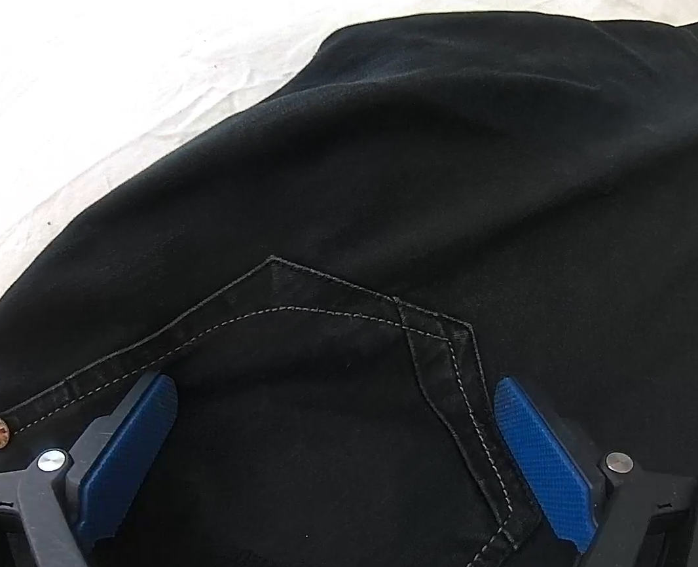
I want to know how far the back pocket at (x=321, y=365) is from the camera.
I'd estimate 13.1 cm.
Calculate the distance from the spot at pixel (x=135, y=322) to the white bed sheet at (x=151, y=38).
Looks like 23.7 cm.
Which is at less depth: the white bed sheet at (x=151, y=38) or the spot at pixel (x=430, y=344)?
The spot at pixel (x=430, y=344), by the look of it.
